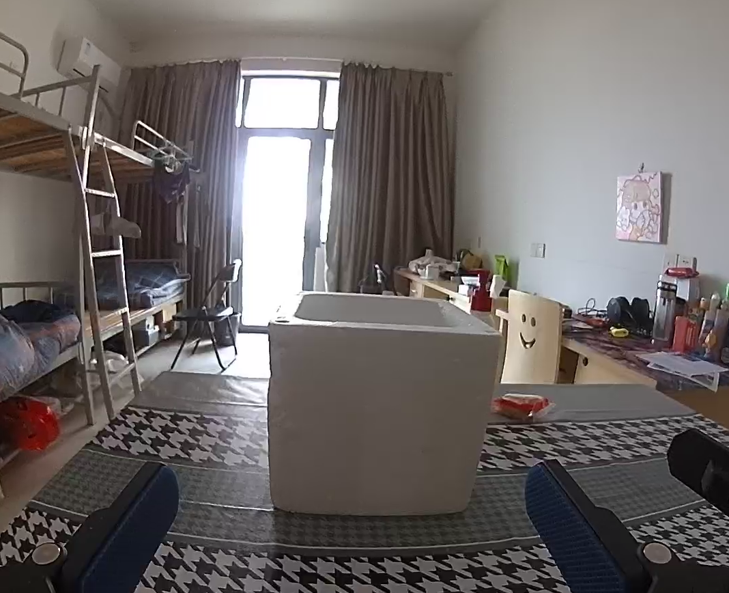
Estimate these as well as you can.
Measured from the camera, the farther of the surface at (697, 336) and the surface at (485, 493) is the surface at (697, 336).
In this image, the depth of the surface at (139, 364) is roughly 2.81 m.
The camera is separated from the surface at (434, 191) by 3.98 m.
